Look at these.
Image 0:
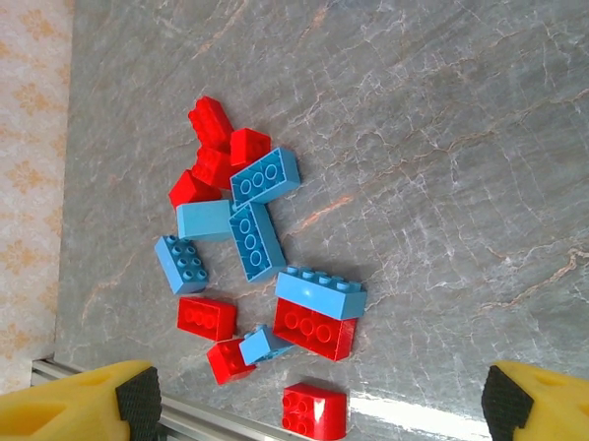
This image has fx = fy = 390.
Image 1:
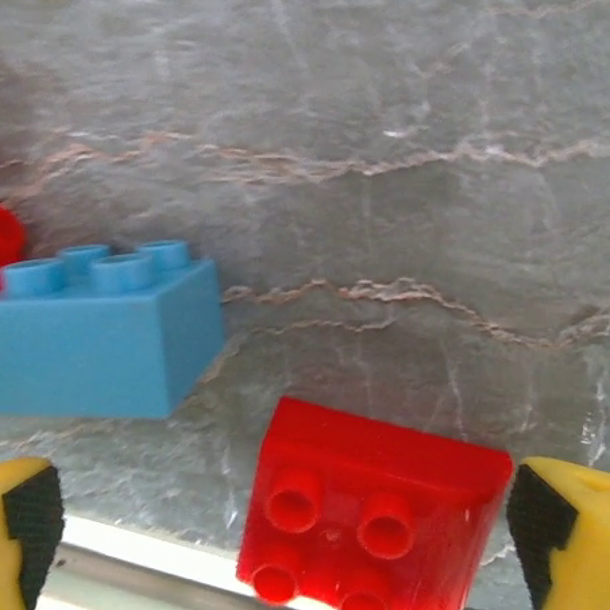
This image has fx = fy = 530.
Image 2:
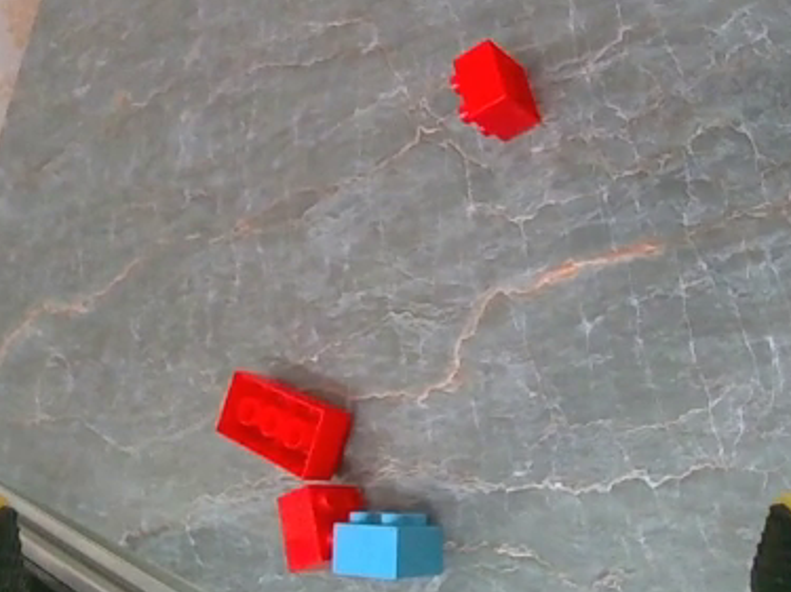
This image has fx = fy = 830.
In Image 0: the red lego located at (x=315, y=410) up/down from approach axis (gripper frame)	Down 0.172 meters
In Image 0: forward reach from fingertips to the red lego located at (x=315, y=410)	0.131 meters
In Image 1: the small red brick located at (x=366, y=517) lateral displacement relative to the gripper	Right 0.014 meters
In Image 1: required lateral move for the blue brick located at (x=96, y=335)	Left
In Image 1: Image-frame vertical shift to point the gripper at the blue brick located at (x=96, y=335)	Up
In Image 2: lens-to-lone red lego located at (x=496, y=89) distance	0.343 meters
